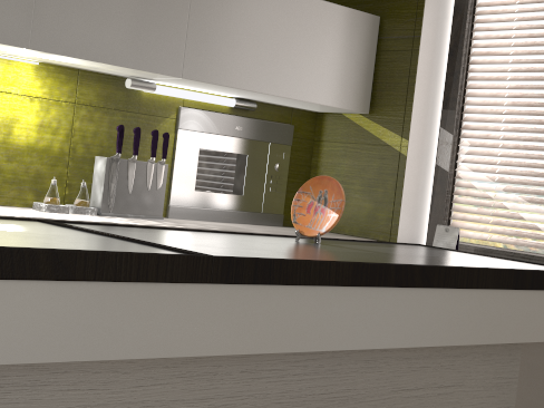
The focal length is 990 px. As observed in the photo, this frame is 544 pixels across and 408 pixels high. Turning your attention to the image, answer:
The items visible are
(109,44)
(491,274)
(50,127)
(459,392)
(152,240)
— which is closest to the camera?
(152,240)

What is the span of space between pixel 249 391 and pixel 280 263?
1.36 feet

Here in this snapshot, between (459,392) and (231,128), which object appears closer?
(459,392)

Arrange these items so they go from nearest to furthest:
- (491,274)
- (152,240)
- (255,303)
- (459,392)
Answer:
(255,303) < (152,240) < (491,274) < (459,392)

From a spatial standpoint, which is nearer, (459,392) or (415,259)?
(415,259)

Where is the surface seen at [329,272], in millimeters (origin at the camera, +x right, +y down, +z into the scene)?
(122, 146, 2126)

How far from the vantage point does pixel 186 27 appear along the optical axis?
366cm

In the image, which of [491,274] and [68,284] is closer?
[68,284]

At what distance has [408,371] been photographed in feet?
8.81

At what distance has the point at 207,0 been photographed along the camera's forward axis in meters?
3.71

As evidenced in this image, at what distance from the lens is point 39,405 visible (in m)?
1.91

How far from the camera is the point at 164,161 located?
387 centimetres

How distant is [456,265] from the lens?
254cm

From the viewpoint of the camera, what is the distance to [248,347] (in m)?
1.99

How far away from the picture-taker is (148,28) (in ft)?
11.6

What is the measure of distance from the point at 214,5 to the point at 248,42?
22 centimetres

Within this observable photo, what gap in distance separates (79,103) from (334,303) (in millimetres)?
1923

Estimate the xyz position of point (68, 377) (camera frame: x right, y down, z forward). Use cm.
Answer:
(-40, 34, 195)

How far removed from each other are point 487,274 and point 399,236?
5.72 feet

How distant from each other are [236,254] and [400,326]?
0.48 m

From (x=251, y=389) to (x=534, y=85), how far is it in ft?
7.47

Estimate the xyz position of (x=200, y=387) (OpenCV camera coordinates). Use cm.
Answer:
(-16, 41, 219)

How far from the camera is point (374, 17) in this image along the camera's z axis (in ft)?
14.3
